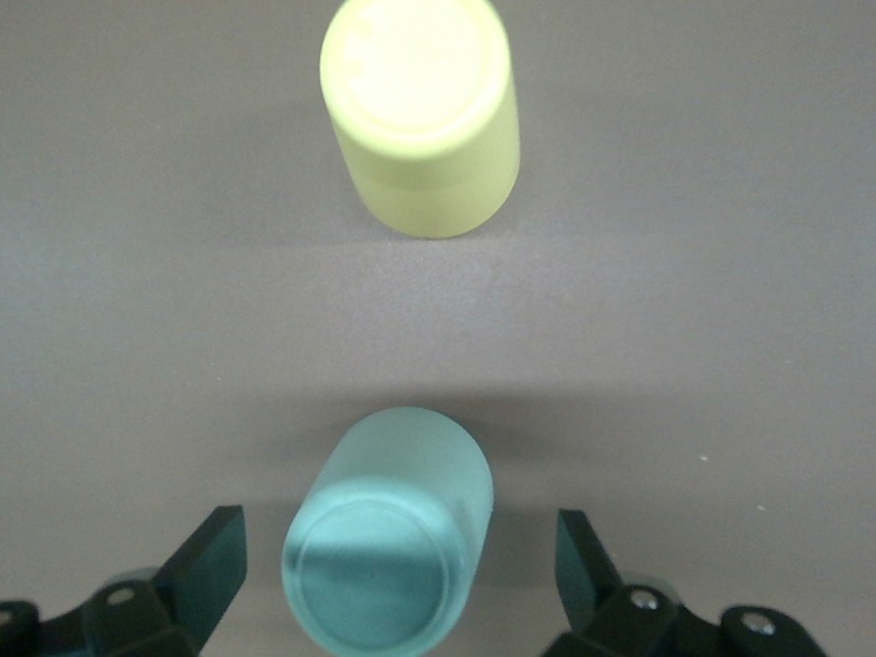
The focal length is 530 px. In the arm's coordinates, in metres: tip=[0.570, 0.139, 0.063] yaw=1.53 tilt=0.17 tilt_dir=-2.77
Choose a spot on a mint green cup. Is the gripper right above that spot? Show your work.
Mint green cup: pixel (388, 533)
Spot straight below the gripper: (406, 523)
Offset right in the picture ≈ -0.004 m
Offset up in the picture ≈ 0.001 m
Picture right, in the arm's axes = (cos(yaw), sin(yaw)) = (cos(1.53), sin(1.53)) = (0.041, 0.999)
Picture up, in the arm's axes = (-sin(yaw), cos(yaw)) = (-0.999, 0.041)
Move = offset right × picture right + offset up × picture up = -0.004 × (0.041, 0.999) + 0.001 × (-0.999, 0.041) = (-0.001, -0.004) m
New position = tip + move = (0.570, 0.139) + (-0.001, -0.004) = (0.569, 0.135) m
Distance to move = √((-0.001)² + (-0.004)²) = 0.004 m
Lined up (within 0.02 m)? 0.004 < 0.02, so yes
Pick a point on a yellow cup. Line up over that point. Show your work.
Yellow cup: pixel (415, 71)
Spot straight below the gripper: (406, 523)
Offset right in the picture ≈ 0.007 m
Offset up in the picture ≈ 0.134 m
Picture right, in the arm's axes = (cos(yaw), sin(yaw)) = (cos(1.53), sin(1.53)) = (0.041, 0.999)
Picture up, in the arm's axes = (-sin(yaw), cos(yaw)) = (-0.999, 0.041)
Move = offset right × picture right + offset up × picture up = 0.007 × (0.041, 0.999) + 0.134 × (-0.999, 0.041) = (-0.134, 0.012) m
New position = tip + move = (0.570, 0.139) + (-0.134, 0.012) = (0.436, 0.151) m
Distance to move = √((-0.134)² + 0.012²) = 0.135 m
Lined up already (within 0.02 m)? 0.135 ≥ 0.02, so no
